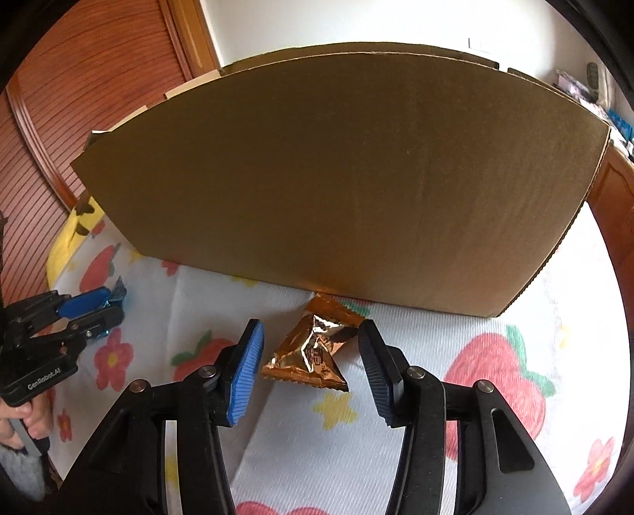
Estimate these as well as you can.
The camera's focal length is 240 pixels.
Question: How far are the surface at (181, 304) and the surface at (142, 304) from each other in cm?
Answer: 4.5

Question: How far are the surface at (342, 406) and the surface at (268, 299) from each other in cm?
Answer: 7.7

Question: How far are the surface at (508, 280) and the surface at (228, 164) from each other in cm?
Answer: 12.6

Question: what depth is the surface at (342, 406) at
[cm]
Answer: 10.3

